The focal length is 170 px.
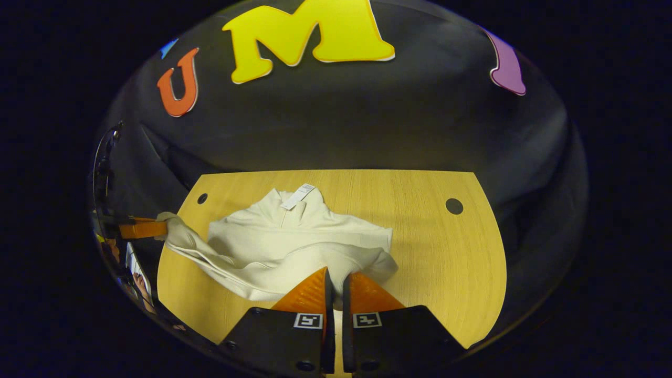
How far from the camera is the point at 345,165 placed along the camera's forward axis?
495 mm

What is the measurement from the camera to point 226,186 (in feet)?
1.75

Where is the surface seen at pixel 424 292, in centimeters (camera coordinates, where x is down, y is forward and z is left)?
(21.9, 24.3, -17.1)

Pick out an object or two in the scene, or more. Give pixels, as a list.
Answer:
- hem [236,268]

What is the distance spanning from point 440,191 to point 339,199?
0.28 meters

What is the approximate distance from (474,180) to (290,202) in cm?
57.6

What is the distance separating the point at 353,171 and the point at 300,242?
28.0 centimetres

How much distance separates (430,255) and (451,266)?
0.06m

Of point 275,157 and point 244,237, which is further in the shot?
point 275,157

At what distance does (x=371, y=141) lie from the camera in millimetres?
406

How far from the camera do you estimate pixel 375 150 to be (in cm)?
42.9

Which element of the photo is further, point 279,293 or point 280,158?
point 280,158

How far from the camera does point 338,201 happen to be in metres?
0.43

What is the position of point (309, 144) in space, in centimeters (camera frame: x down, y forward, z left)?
(-15.0, 43.7, 7.5)

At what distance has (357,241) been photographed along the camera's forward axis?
33.6 cm

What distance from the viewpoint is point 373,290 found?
0.321 ft

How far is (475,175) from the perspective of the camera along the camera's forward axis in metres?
0.44

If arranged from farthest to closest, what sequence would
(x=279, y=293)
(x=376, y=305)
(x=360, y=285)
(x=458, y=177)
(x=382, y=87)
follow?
(x=458, y=177), (x=382, y=87), (x=279, y=293), (x=360, y=285), (x=376, y=305)
